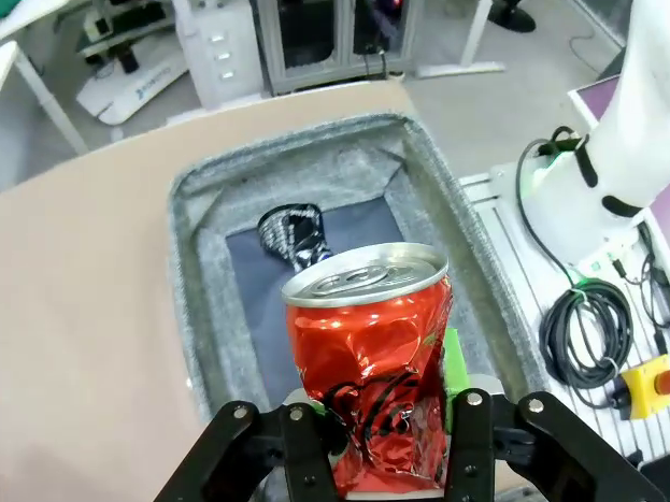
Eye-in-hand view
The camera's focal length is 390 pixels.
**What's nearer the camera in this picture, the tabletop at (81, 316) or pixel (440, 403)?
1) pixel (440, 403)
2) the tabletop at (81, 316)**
1

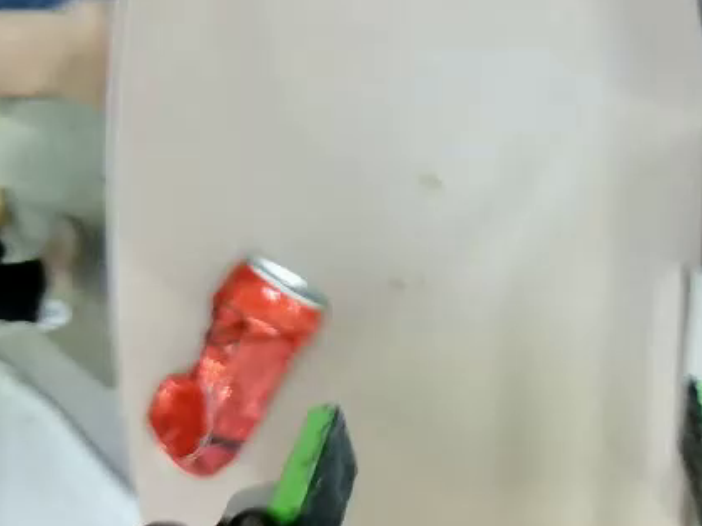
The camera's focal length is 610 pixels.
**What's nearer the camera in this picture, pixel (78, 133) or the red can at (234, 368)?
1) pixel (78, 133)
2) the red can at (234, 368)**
2

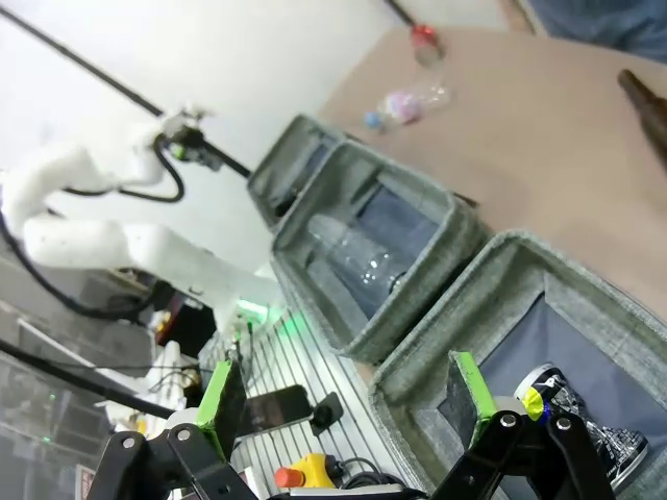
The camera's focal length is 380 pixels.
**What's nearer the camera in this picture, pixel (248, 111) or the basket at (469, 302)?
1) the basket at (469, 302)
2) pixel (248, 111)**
1

